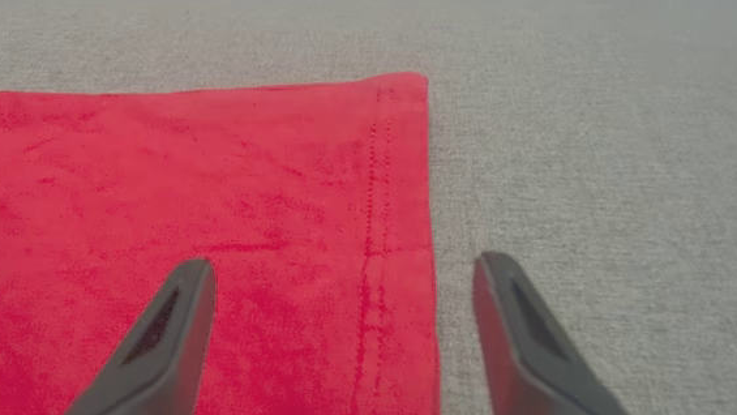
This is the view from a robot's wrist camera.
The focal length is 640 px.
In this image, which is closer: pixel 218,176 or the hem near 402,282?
the hem near 402,282
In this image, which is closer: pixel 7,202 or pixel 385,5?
pixel 7,202
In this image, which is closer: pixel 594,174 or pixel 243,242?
pixel 243,242
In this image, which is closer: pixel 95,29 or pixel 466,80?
pixel 466,80
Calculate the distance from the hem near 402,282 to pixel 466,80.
about 117 mm
